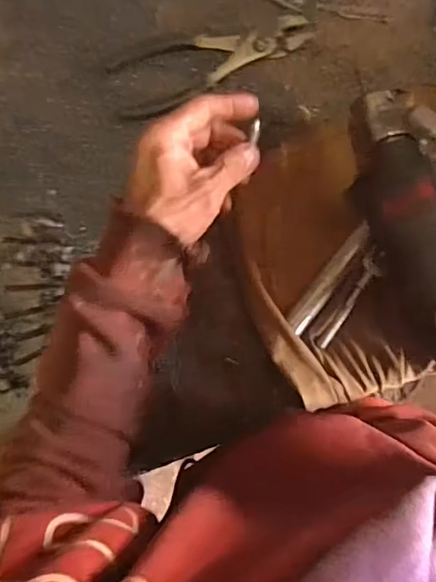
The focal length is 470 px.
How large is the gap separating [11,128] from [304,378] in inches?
14.98

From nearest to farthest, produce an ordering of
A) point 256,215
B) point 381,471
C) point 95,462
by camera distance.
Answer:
point 95,462
point 381,471
point 256,215

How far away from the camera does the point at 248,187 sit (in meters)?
0.447

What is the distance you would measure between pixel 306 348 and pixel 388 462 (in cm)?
11.9

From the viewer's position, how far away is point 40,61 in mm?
475

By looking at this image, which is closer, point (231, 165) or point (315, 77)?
point (231, 165)

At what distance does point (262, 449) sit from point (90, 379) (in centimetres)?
16.7

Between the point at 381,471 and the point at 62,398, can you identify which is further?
the point at 381,471

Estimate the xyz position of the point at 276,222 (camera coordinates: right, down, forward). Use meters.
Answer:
(0.057, -0.067, 0.447)

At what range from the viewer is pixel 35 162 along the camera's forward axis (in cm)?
48.0

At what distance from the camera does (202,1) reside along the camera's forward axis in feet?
1.489

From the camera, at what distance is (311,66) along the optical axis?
45.0cm

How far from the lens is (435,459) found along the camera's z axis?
40.4cm

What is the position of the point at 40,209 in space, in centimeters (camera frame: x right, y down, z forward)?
(-17.7, -8.3, 48.4)

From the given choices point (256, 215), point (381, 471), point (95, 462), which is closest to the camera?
point (95, 462)

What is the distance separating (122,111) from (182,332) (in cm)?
23.2

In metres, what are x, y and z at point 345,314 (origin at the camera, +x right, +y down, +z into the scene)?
(0.124, 0.022, 0.449)

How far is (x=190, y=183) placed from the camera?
32.3 centimetres

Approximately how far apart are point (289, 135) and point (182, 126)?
15.9 centimetres

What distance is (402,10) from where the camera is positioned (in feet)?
1.425

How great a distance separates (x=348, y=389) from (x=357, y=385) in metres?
0.011

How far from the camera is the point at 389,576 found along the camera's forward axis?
18.1 centimetres

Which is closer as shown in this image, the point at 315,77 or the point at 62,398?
the point at 62,398
